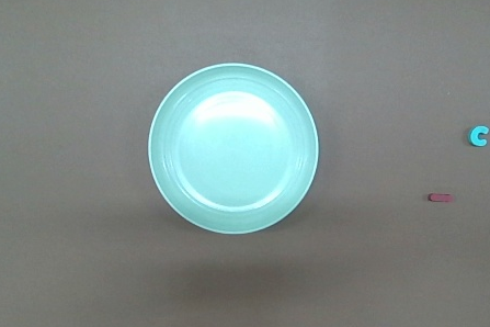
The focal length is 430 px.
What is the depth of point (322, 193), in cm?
53.0
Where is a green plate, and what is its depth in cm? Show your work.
Position in the image: (234, 147)
Edges: (148, 149), (318, 149)
Span in the image = 318 - 148 = 170 px
Actual span: about 19.8 cm
Depth = focal length * actual span / span in the image = 430 * 19.8 / 170 = 50.1 cm
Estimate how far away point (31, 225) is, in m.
0.527
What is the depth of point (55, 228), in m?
0.528
